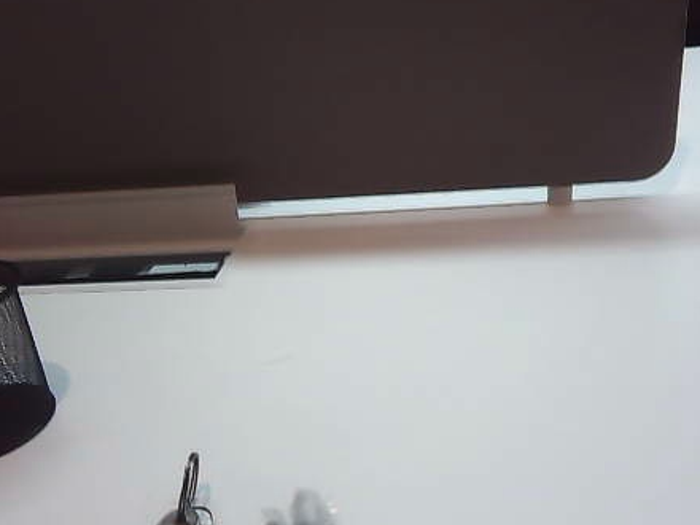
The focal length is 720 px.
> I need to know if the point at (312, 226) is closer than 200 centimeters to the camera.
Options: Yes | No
Yes
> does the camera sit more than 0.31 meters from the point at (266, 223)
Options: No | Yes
Yes
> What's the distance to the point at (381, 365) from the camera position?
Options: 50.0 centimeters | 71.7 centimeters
50.0 centimeters
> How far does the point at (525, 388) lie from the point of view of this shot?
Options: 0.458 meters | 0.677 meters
0.458 meters
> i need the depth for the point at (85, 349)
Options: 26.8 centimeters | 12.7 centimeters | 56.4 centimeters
56.4 centimeters
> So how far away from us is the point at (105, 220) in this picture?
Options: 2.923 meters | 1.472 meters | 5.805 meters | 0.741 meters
0.741 meters
